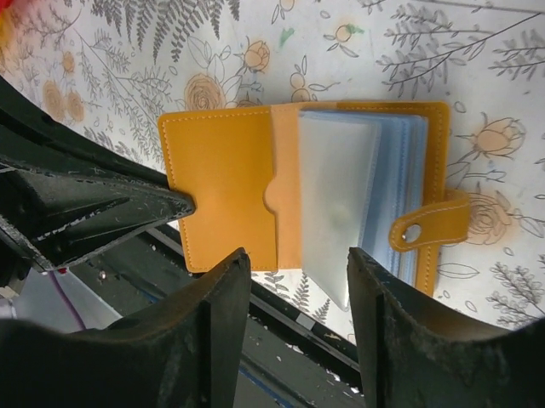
How far do the fingertips need to slide left or right to match up with the card holder at (x=230, y=148)?
I'd say 0.037 meters left.

How far past the fingertips, in the pointing direction, is the card holder at (x=230, y=148)?
Approx. 0.071 meters.

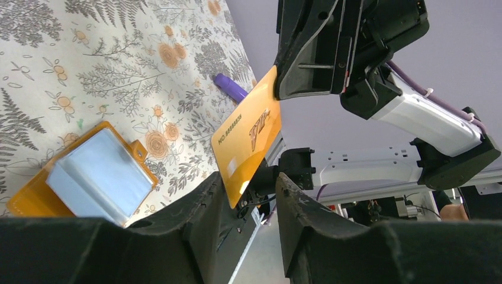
How far do the fingertips need to slide left or right to match up with the orange-tan credit card at (x=243, y=138)?
I'd say 0.003 meters left.

How far past the fingertips, in the pointing direction, is the orange-tan credit card at (x=243, y=138)?
Approx. 0.016 meters.

